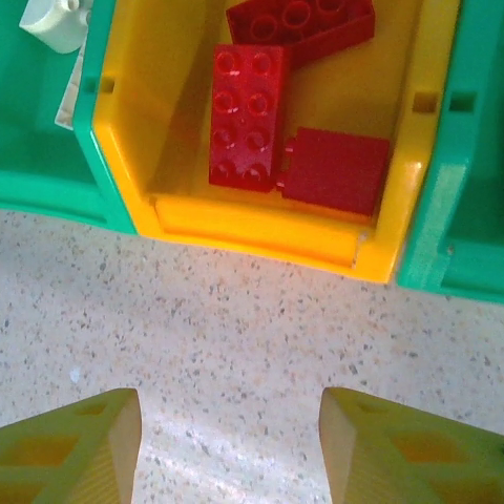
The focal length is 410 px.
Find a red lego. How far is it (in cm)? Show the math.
Position in the image: (318, 28)
Edges: (231, 34), (373, 34)
Size in pixels = 373 - 231 = 142 px
True size ≈ 6.7 cm
Depth = focal length × true size / size in pixels = 410 × 6.7 / 142 = 19.3 cm
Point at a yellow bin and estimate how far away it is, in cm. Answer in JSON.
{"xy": [379, 88], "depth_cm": 19.5}
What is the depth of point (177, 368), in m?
0.233
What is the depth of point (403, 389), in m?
0.193
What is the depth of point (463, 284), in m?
0.153
